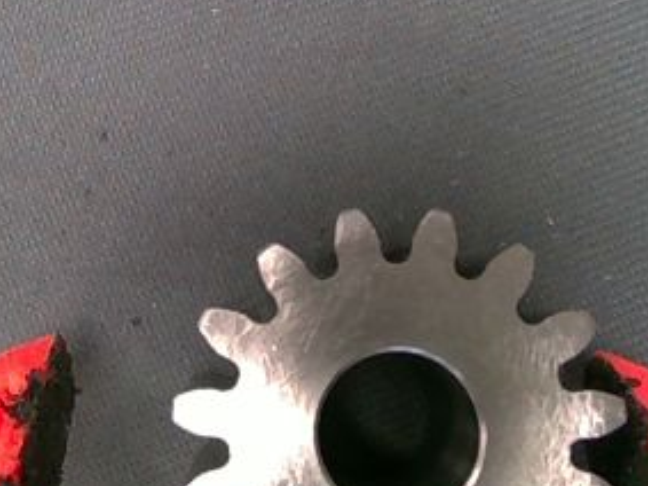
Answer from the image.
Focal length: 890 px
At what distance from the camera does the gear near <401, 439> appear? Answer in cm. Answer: About 9.7 cm
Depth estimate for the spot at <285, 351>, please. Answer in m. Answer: About 0.096 m
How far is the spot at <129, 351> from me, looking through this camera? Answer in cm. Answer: About 10.3 cm
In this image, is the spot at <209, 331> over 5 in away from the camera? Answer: No
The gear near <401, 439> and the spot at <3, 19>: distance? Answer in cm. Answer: About 6.9 cm
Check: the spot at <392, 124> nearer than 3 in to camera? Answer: No
